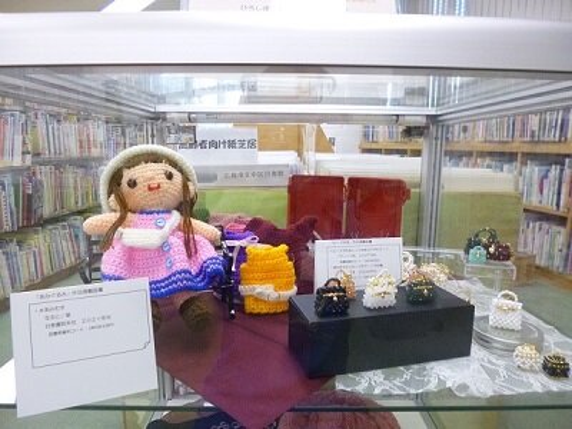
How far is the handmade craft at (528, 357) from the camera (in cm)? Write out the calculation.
Opposite edges: (512, 357), (541, 357)
True size: about 3.4 cm
Apparent size = 541 - 512 = 29 px
Focal length: about 400 px
Distance = focal length * true size / apparent size = 400 * 3.4 / 29 = 46.9 cm
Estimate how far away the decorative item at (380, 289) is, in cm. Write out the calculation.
Opposite edges: (381, 270), (380, 308)
True size: about 4.6 cm
Apparent size = sqrt((381 - 380)^2 + (308 - 270)^2) = 38 px
Distance = focal length * true size / apparent size = 400 * 4.6 / 38 = 48.4 cm
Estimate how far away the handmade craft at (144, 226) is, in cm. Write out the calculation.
Opposite edges: (127, 147), (196, 329)
True size: about 28.4 cm
Apparent size = sqrt((196 - 127)^2 + (329 - 147)^2) = 195 px
Distance = focal length * true size / apparent size = 400 * 28.4 / 195 = 58.3 cm
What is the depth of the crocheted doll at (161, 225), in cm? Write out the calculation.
Opposite edges: (126, 148), (195, 329)
True size: about 28.3 cm
Apparent size = sqrt((195 - 126)^2 + (329 - 148)^2) = 194 px
Distance = focal length * true size / apparent size = 400 * 28.3 / 194 = 58.4 cm
